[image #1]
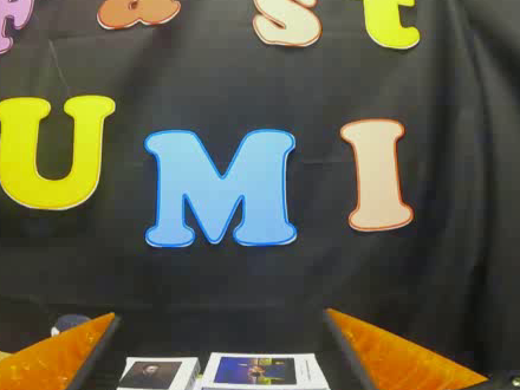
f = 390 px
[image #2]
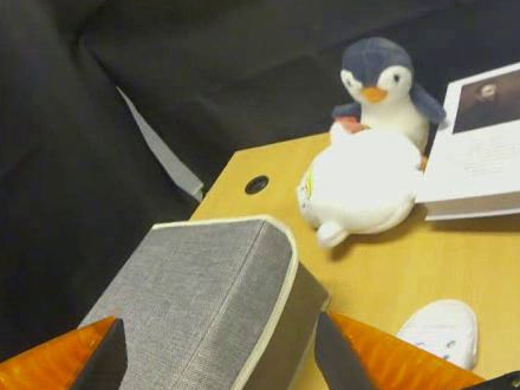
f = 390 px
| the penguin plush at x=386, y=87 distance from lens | 48.2 centimeters |
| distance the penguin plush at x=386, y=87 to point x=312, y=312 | 34.2 centimeters |
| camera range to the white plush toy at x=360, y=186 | 47.6 centimeters |
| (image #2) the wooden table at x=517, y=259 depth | 35.8 centimeters |
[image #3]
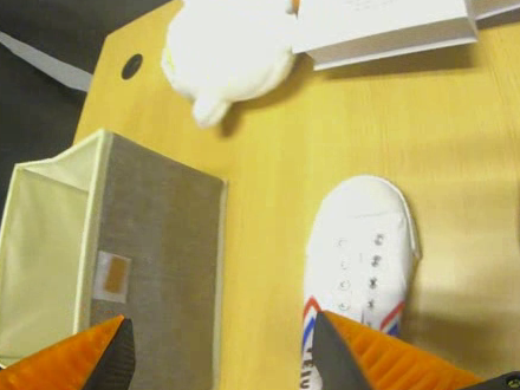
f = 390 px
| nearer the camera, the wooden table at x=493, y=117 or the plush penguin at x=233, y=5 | the wooden table |
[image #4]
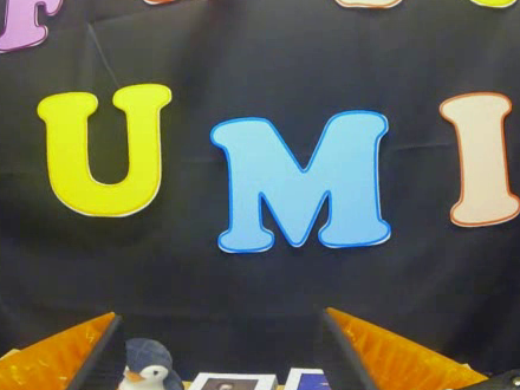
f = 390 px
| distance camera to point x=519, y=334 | 72.4 centimeters |
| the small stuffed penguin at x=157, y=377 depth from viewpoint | 61.4 centimeters |
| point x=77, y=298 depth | 86.5 centimeters |
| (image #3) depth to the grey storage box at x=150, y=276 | 30.4 centimeters |
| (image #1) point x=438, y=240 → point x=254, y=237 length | 46.7 centimeters |
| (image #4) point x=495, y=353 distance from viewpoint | 74.1 centimeters |
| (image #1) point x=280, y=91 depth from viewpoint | 92.5 centimeters |
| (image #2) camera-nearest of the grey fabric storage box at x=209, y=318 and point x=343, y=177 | the grey fabric storage box at x=209, y=318 |
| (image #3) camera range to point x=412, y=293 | 28.7 centimeters |
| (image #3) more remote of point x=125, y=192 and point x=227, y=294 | point x=227, y=294 |
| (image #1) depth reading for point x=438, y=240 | 91.3 centimeters |
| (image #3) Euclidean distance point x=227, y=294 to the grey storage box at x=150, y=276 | 11.0 centimeters |
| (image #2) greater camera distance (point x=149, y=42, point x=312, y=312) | point x=149, y=42 |
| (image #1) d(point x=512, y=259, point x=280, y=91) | 75.4 centimeters |
